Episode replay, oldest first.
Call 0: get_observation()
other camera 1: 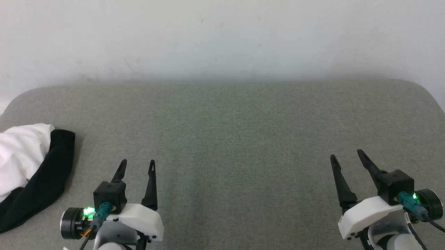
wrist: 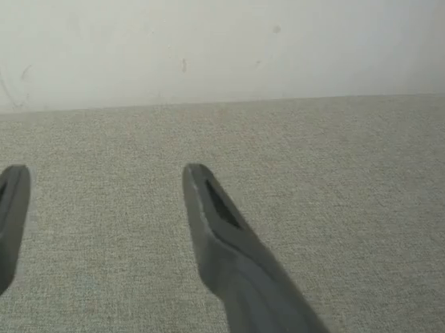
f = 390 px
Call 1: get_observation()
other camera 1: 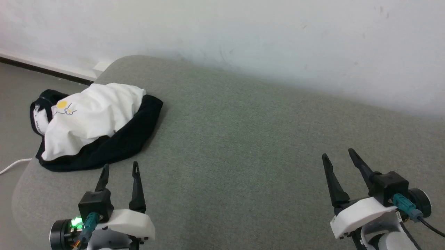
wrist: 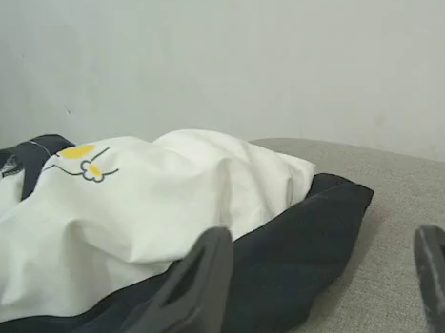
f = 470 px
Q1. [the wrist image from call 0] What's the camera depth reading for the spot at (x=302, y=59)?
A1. Roughly 61.0 cm

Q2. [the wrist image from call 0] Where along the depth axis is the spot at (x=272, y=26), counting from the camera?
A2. Roughly 56.2 cm

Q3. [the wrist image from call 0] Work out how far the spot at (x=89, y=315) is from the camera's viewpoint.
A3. Roughly 22.4 cm

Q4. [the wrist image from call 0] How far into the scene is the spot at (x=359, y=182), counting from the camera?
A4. Roughly 35.3 cm

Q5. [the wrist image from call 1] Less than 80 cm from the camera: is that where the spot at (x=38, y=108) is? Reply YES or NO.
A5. NO

